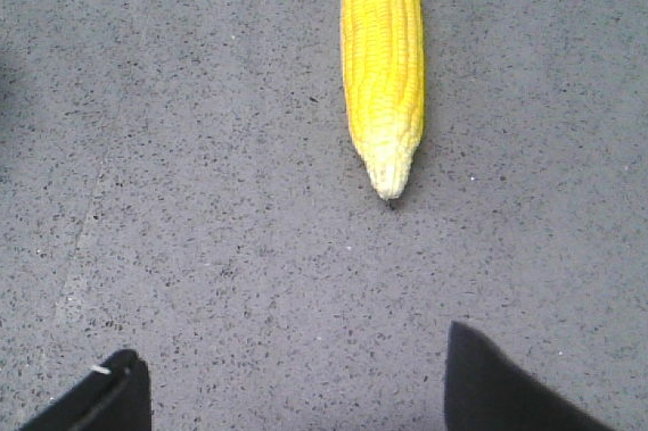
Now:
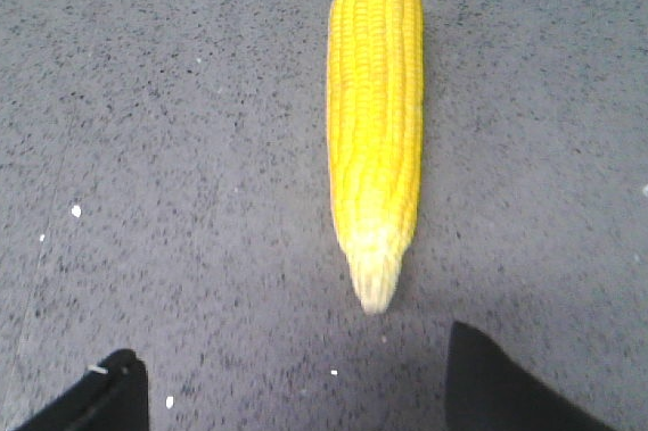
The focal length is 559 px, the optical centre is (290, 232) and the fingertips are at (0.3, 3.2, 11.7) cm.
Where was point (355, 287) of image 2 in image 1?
[372, 177]
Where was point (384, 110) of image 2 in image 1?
[390, 40]
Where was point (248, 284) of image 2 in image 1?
[278, 193]
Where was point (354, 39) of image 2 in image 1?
out of view
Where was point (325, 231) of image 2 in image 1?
[344, 154]
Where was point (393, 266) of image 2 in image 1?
[404, 158]
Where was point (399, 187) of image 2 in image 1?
[406, 95]
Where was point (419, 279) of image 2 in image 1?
[429, 187]
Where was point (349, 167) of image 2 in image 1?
[362, 84]
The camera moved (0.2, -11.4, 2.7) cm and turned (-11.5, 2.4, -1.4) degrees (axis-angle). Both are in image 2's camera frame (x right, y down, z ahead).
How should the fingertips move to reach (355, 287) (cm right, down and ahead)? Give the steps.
Match in image 1: (372, 177)
Lens distortion: small
With the camera's turn undone = (372, 177) rotated by (11.5, -2.4, 1.4) degrees = (354, 62)
Parallax in y = 62 - 287 = -225 px
Pixels from centre = 62 - 232 = -170 px
Depth = (focal length * move down - pixels from centre * move ahead) / parallax = (559 * (-11.4) - (-170) * 2.7) / (-225) = (-6372.6 - (-459)) / (-225) = -5913.6 / (-225) = 26.3 cm
Right of the camera = (x - centre x) * depth / focal length = (355 - 290) * 26.3 / 559 = 3.1 cm
Down from the camera = (y - centre y) * depth / focal length = (287 - 232) * 26.3 / 559 = 2.6 cm
Offset = (right, down, depth) - fingertips = (3.1, 2.6, 26.3) - (0.3, 3.2, 11.7) = (2.8, -0.6, 14.6) cm
Is that point where the fingertips would close? no
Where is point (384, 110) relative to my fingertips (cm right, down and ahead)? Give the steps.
Match in image 1: (390, 40)
Lens distortion: small
With the camera's turn undone = (390, 40) rotated by (11.5, -2.4, 1.4) degrees = (381, -92)
Parallax in y = -92 - 110 = -202 px
Pixels from centre = -92 - 232 = -324 px
Depth = (focal length * move down - pixels from centre * move ahead) / parallax = (559 * (-11.4) - (-324) * 2.7) / (-202) = (-6372.6 - (-874.8)) / (-202) = -5497.8 / (-202) = 27.2 cm
Right of the camera = (x - centre x) * depth / focal length = (384 - 290) * 27.2 / 559 = 4.6 cm
Down from the camera = (y - centre y) * depth / focal length = (110 - 232) * 27.2 / 559 = -5.9 cm
Offset = (right, down, depth) - fingertips = (4.6, -5.9, 27.2) - (0.3, 3.2, 11.7) = (4.3, -9.1, 15.5) cm
Is that point where the fingertips would close? no
